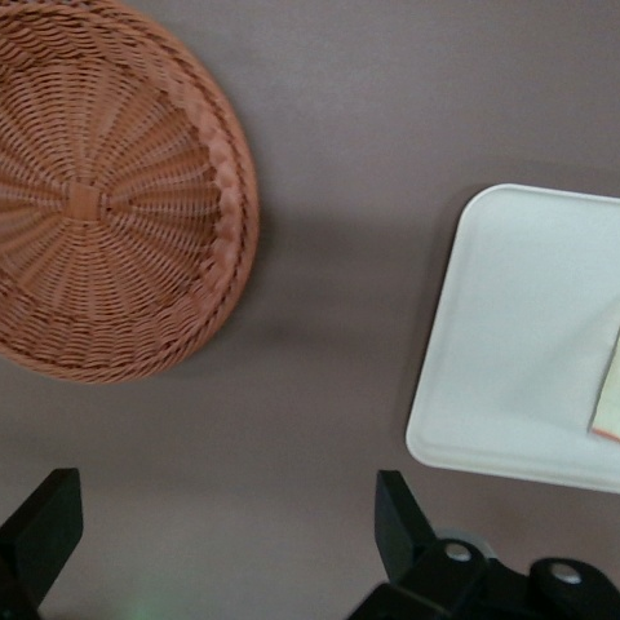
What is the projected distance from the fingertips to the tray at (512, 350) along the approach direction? approx. 27.8 cm
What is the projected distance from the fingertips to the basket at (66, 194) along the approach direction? approx. 27.7 cm
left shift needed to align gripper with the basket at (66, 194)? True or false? true
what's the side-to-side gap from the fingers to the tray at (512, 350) 22.9 cm right
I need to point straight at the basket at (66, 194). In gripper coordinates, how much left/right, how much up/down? 15.6 cm left, then 11.1 cm up
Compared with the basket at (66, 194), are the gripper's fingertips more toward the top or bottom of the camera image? bottom
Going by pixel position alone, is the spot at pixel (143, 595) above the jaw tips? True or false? false
